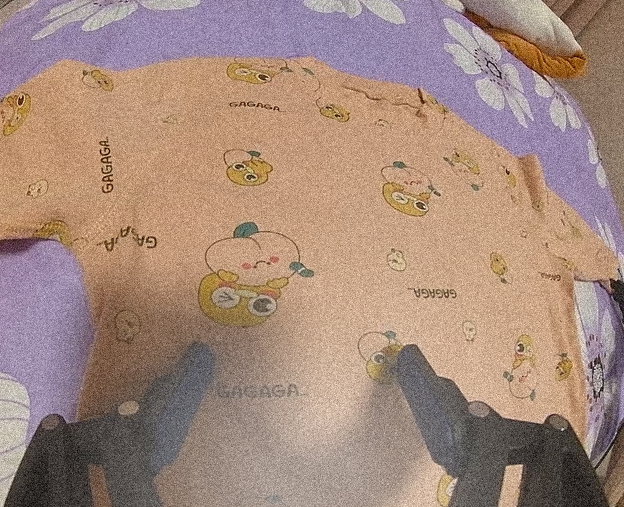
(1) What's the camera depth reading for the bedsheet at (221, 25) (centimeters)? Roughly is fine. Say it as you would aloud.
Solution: Twenty-two centimetres
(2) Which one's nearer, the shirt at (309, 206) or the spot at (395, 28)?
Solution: The shirt at (309, 206)
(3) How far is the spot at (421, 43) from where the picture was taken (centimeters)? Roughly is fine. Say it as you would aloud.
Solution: Thirty-three centimetres
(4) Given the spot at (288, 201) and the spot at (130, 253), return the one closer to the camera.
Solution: The spot at (130, 253)
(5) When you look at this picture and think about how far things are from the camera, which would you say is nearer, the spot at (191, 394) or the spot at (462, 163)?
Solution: The spot at (191, 394)
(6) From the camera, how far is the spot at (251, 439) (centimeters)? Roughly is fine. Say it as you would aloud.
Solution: Nine centimetres
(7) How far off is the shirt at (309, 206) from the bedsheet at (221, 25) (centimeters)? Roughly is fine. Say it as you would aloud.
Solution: Twenty-three centimetres
